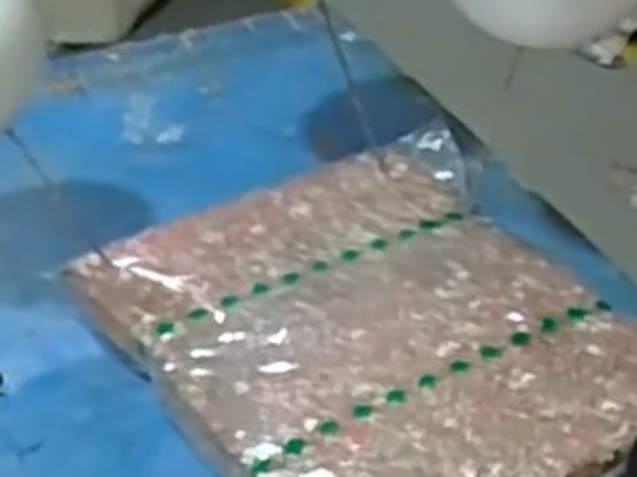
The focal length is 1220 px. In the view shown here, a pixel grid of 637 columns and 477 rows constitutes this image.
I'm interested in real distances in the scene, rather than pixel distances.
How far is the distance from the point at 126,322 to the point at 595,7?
48.8 centimetres

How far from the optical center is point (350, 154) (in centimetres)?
134.5

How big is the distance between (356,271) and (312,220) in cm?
9.9

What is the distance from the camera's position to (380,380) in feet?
3.20

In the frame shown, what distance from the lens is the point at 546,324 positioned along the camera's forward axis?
1.02 m

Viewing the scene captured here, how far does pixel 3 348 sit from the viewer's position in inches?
45.81

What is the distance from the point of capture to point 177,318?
1.09 metres

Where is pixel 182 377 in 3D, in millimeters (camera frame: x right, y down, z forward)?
(-109, 114, 1018)

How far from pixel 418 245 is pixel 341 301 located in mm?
111

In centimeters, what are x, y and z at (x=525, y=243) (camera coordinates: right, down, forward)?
(19.4, 0.5, 113.5)

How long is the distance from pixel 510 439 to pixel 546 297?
0.636 ft

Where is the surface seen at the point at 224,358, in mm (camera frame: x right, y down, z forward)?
(-76, 100, 1032)

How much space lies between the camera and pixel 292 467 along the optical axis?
90.3 centimetres

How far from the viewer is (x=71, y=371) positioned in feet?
3.73

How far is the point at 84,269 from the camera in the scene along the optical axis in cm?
117.8

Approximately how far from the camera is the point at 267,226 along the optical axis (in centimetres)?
120.5

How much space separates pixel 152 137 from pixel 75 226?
237mm
